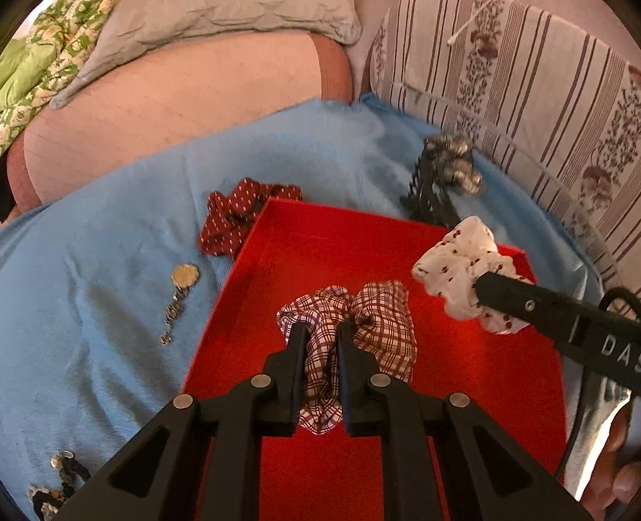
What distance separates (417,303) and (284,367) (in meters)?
0.130

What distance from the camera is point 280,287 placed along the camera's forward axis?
0.185 metres

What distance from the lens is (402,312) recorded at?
0.434ft

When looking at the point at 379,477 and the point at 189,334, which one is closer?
the point at 379,477

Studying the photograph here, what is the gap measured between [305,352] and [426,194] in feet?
0.653

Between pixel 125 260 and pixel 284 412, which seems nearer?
pixel 284 412

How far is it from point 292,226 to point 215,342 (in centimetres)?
11.6

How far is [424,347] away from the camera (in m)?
0.160

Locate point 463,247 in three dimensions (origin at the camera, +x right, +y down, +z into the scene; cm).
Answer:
(9.4, -0.9, 15.0)

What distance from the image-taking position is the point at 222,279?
19.6cm

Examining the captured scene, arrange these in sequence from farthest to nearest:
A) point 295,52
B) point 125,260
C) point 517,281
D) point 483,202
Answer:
point 295,52 > point 483,202 > point 125,260 > point 517,281

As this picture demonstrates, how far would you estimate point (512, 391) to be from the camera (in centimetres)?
13.3

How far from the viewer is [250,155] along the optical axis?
32.0 cm

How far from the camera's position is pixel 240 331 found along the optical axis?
0.158m

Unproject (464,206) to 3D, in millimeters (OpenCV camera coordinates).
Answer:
(181, -68, 282)

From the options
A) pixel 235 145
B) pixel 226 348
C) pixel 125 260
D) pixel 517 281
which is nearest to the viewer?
pixel 517 281

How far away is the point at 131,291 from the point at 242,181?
0.464 feet

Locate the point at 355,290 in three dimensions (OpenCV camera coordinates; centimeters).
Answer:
(2.6, 2.2, 18.9)

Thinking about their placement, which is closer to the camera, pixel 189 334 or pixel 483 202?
pixel 189 334

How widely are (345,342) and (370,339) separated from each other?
22 millimetres

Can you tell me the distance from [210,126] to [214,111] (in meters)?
0.029

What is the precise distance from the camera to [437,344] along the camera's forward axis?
161 mm

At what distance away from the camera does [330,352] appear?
0.347 ft
